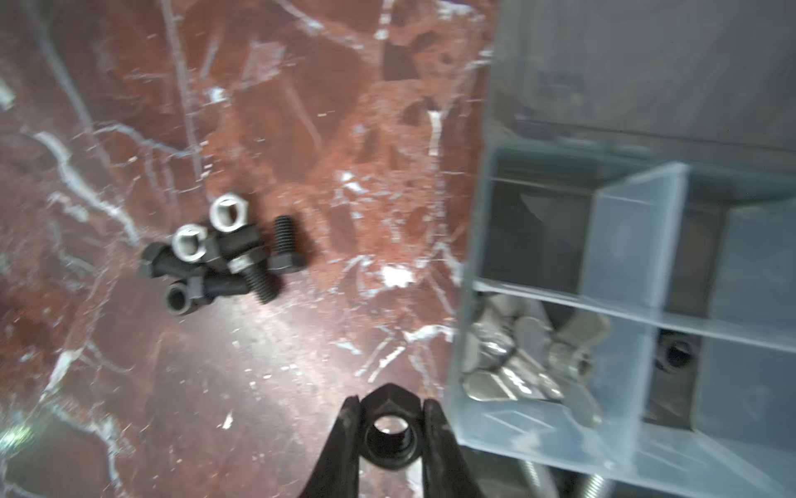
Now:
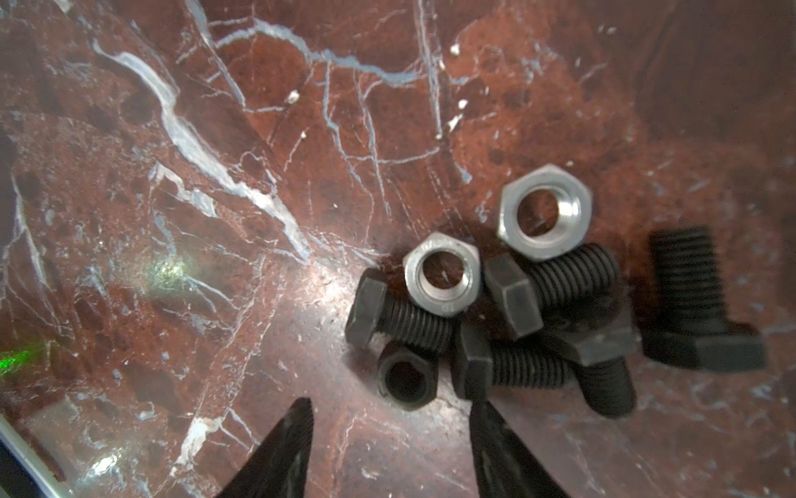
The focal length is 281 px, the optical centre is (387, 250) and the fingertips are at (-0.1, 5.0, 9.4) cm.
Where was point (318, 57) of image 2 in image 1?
[145, 142]
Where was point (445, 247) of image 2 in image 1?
[190, 229]
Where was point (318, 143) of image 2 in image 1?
[143, 183]
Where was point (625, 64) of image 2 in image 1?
[268, 153]
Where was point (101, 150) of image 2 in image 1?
[19, 183]
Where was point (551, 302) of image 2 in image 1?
[230, 250]
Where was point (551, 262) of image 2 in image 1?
[230, 233]
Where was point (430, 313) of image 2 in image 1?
[183, 261]
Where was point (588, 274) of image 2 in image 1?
[244, 237]
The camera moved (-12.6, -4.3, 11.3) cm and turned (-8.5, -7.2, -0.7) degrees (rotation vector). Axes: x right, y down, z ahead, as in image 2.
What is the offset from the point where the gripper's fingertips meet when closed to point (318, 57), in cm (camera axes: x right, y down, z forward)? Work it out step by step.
Same point in image 1: (145, 142)
Lens distortion: small
With the camera's turn undone = (145, 142) rotated by (8.5, 7.2, 0.7) degrees = (189, 101)
Parallax in x = 189 - 318 = -129 px
Pixels from centre = 189 - 387 = -198 px
Depth = (focal length * move right - pixels from centre * move ahead) / parallax = (281 * (-12.6) - (-198) * 11.3) / (-129) = (-3540.6 - (-2237.4)) / (-129) = -1303.2 / (-129) = 10.1 cm
Right of the camera ≈ -2.5 cm
Down from the camera ≈ -6.5 cm
From the fingertips = (right, down, depth) - fingertips = (-2.5, -6.5, 10.1) - (-0.1, 5.0, 9.4) = (-2.4, -11.5, 0.7) cm
Between the fingers? no
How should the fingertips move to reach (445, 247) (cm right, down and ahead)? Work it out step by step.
Same point in image 1: (190, 229)
Lens distortion: small
With the camera's turn undone = (190, 229) rotated by (8.5, 7.2, 0.7) degrees = (236, 187)
Parallax in x = 236 - 445 = -209 px
Pixels from centre = 236 - 387 = -151 px
Depth = (focal length * move right - pixels from centre * move ahead) / parallax = (281 * (-12.6) - (-151) * 11.3) / (-209) = (-3540.6 - (-1706.3)) / (-209) = -1834.3 / (-209) = 8.8 cm
Right of the camera = (x - centre x) * depth / focal length = (445 - 387) * 8.8 / 281 = 1.8 cm
Down from the camera = (y - centre y) * depth / focal length = (247 - 250) * 8.8 / 281 = -0.1 cm
From the fingertips = (right, down, depth) - fingertips = (1.8, -0.1, 8.8) - (-0.1, 5.0, 9.4) = (1.9, -5.1, -0.6) cm
Between the fingers? no
